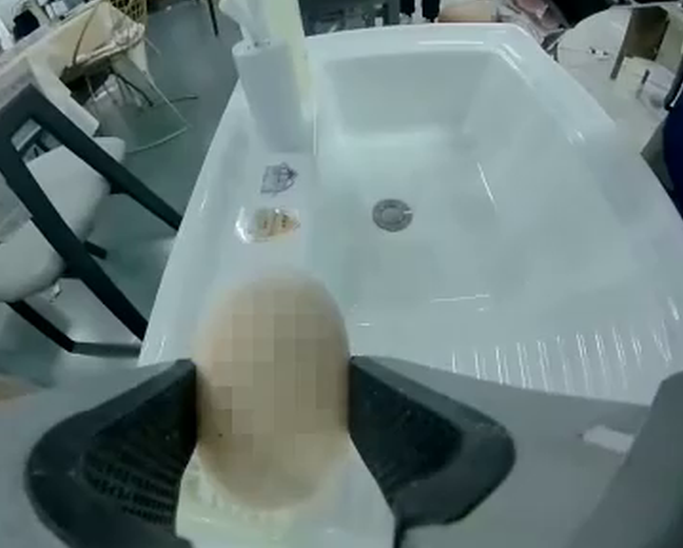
Please tell me the depth of the spot at (286, 143) as seen from the camera. Measure in centimeters. Roughly is fine. Tell me briefly. About 27 cm.
Which is at a greater distance from the camera, the spot at (489, 339) or the spot at (312, 469)? Tell me briefly. The spot at (489, 339) is further.
What is the direct line distance between the spot at (286, 143) and the spot at (63, 35) in centimeters? Roughly is fine. Tell me briefly. 126 cm or so.
Let me know the depth of the spot at (371, 29). Measure in centimeters. Roughly is fine. Tell me briefly. It's 38 cm away.
In this picture, how far from the camera is the spot at (63, 35) in centimeters? Roughly is fine. Tell me briefly. 52 cm, roughly.
Is the spot at (518, 347) in front of the spot at (210, 383), as seen from the camera? No
